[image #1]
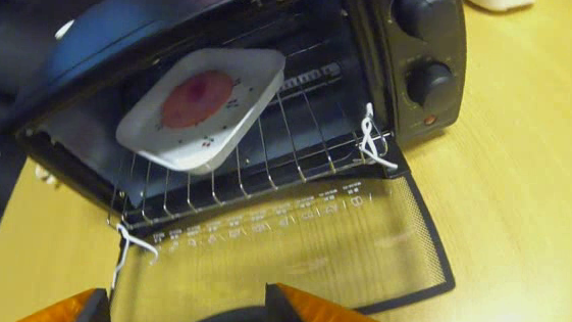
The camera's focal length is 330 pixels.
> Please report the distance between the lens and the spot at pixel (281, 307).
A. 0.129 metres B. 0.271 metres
A
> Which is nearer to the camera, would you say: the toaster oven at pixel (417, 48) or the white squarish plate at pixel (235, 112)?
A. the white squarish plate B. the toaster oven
B
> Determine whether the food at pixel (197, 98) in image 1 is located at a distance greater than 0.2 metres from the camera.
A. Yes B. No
A
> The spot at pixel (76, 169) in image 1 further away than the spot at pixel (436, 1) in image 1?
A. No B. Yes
B
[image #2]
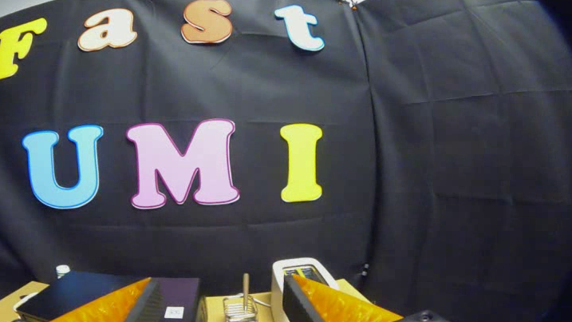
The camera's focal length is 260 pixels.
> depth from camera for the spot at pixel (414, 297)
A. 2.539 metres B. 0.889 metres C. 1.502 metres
B
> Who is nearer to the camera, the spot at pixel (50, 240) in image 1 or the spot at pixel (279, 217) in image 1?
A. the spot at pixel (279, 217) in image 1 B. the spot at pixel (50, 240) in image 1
A
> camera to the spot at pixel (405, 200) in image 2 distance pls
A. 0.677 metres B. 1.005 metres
B
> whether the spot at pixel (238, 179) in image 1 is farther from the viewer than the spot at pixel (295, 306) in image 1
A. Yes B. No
A
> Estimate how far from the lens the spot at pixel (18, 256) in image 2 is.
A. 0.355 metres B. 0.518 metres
B
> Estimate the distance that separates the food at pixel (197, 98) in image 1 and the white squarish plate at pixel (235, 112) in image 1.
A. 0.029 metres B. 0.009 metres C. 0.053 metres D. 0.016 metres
C
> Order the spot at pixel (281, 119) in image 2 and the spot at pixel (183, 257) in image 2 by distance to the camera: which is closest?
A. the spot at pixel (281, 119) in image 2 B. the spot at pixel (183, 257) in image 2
B
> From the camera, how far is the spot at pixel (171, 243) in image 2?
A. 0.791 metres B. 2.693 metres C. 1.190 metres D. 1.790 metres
A
